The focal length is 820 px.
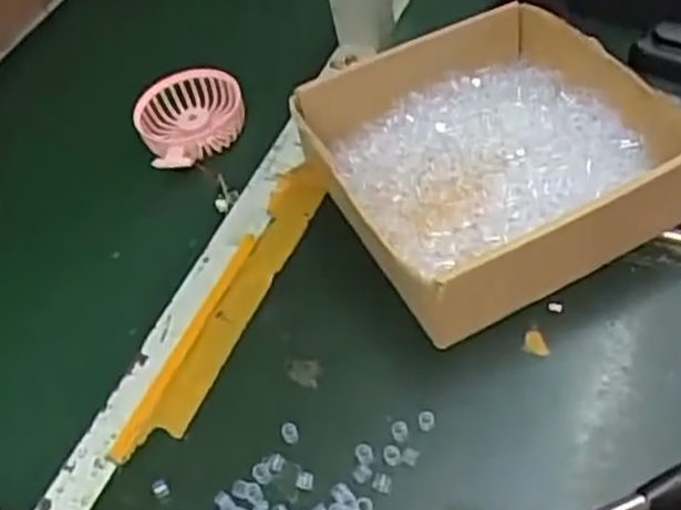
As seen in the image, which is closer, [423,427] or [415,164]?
[423,427]

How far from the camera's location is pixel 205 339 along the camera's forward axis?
1.731ft

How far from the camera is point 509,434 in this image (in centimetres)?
46.2

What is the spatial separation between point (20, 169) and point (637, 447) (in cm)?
73.3

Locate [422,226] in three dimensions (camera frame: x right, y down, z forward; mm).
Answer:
(56, -20, 550)

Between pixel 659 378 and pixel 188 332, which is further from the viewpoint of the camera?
pixel 188 332

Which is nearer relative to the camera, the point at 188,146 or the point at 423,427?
the point at 423,427

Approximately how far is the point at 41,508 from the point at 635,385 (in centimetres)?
34.7

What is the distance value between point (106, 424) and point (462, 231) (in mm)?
255

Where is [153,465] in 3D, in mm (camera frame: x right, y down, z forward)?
(-107, 120, 477)

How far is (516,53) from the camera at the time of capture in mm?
619

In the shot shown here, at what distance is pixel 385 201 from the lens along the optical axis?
1.848 ft

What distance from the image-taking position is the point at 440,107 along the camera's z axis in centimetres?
58.9

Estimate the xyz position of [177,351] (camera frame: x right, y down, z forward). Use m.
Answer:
(-0.103, 0.061, 0.527)

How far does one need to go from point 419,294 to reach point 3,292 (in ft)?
2.31

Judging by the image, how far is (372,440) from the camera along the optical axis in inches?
18.32

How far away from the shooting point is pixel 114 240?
3.225ft

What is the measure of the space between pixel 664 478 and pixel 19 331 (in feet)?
2.76

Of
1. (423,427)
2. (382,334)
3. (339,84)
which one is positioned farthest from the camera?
(339,84)

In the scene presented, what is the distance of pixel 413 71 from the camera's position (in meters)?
0.59

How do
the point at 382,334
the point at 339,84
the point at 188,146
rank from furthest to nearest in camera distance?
the point at 188,146 → the point at 339,84 → the point at 382,334

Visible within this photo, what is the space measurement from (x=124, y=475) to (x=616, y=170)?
36.1cm

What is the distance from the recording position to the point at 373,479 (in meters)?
0.45
